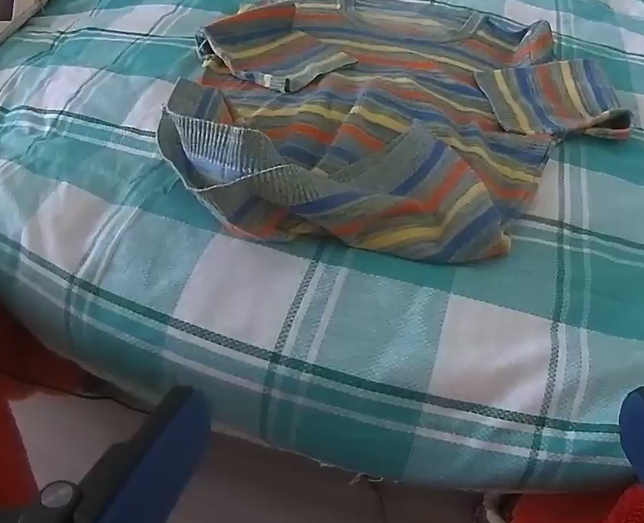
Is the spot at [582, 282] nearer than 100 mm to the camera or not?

No.

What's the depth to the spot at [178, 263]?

Roughly 34.6 cm.

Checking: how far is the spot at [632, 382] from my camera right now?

27.2 cm from the camera.

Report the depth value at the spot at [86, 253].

Roughly 35.7 cm.

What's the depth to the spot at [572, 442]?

It's about 26.4 cm away.

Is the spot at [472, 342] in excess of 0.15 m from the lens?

Yes.

